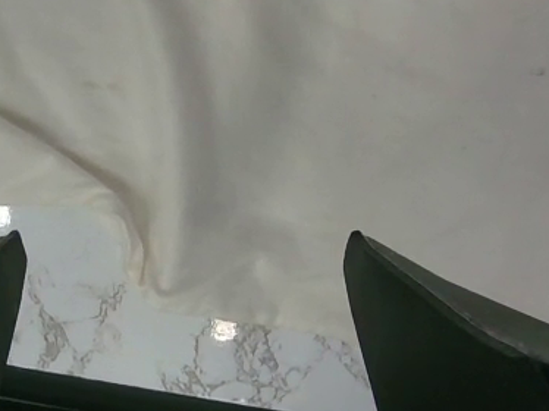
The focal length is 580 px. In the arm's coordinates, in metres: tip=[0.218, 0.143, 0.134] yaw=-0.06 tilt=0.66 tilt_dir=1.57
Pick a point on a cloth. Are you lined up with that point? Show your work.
Cloth: at (256, 37)
Spot straight below the gripper: (196, 161)
Error right in the image ≈ 0.027 m
Error up in the image ≈ 0.056 m
Image right, in the arm's axes = (cos(yaw), sin(yaw)) = (cos(-0.06), sin(-0.06)) = (0.998, -0.060)
Image up, in the arm's axes = (-sin(yaw), cos(yaw)) = (0.060, 0.998)
Move = error right * image right + error up * image up = 0.027 * (0.998, -0.060) + 0.056 * (0.060, 0.998) = (0.030, 0.054) m
Target = tip + move = (0.218, 0.143) + (0.030, 0.054) = (0.248, 0.197) m
Length of the move = sqrt(0.030^2 + 0.054^2) = 0.062 m
Lined up (within 0.02 m)? 0.062 >= 0.02, so no
